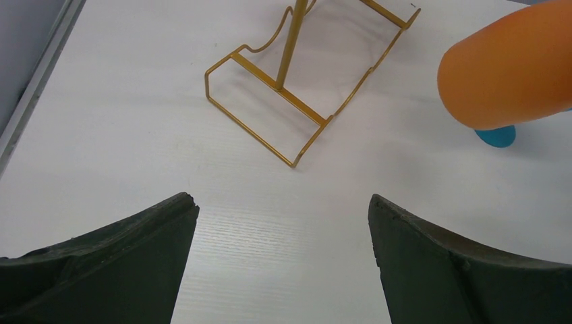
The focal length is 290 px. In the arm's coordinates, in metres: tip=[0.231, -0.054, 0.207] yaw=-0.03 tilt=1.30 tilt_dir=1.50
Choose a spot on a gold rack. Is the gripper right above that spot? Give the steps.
Gold rack: pixel (322, 121)
Spot straight below the gripper: (260, 249)
Error right in the picture ≈ 0.068 m
Error up in the picture ≈ 0.147 m
Picture right, in the arm's axes = (cos(yaw), sin(yaw)) = (cos(-0.03), sin(-0.03)) = (1.000, -0.030)
Picture up, in the arm's axes = (-sin(yaw), cos(yaw)) = (0.030, 1.000)
Move = error right × picture right + error up × picture up = 0.068 × (1.000, -0.030) + 0.147 × (0.030, 1.000) = (0.072, 0.145) m
Goal = tip + move = (0.231, -0.054) + (0.072, 0.145) = (0.303, 0.091) m
Distance to move = √(0.072² + 0.145²) = 0.162 m
Lined up (within 0.02 m)? 0.162 ≥ 0.02, so no
